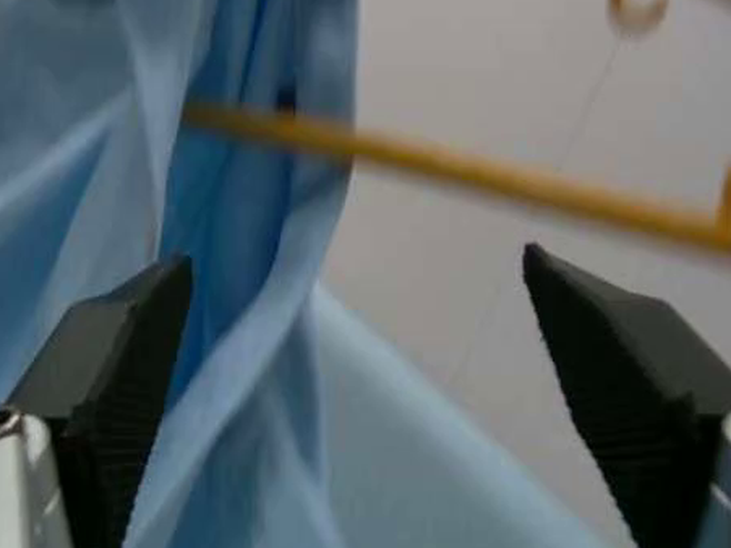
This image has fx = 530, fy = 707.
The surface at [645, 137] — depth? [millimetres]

675 mm

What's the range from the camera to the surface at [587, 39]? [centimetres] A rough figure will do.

73 cm

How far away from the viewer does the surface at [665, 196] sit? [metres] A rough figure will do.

0.65 m

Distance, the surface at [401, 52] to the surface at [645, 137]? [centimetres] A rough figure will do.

36 cm

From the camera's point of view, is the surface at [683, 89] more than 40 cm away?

yes

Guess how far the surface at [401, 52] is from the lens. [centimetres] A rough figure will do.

85 cm

